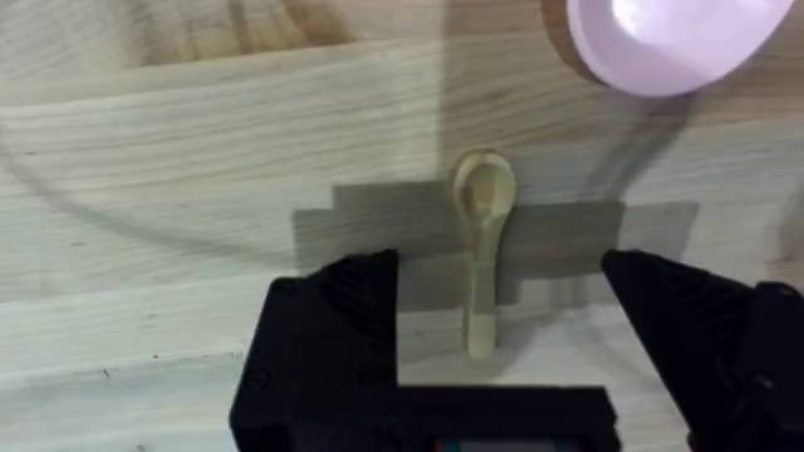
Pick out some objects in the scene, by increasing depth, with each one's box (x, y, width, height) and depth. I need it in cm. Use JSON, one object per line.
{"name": "pink bowl", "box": [568, 0, 226, 97], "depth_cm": 16.3}
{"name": "wooden spoon", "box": [454, 151, 62, 209], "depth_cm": 19.0}

